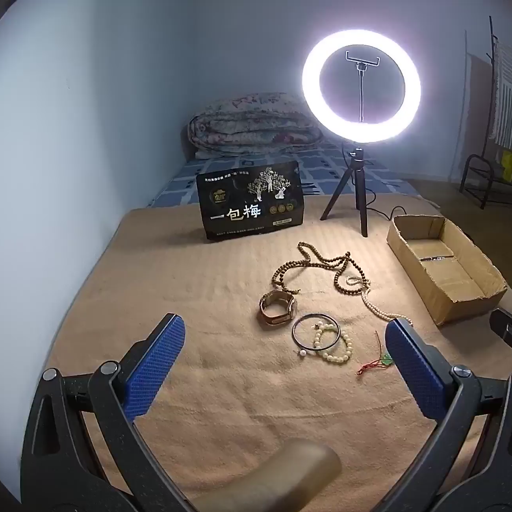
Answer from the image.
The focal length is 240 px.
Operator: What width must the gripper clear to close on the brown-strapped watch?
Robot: 6.2 cm
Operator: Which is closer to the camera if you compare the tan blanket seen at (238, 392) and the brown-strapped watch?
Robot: the tan blanket
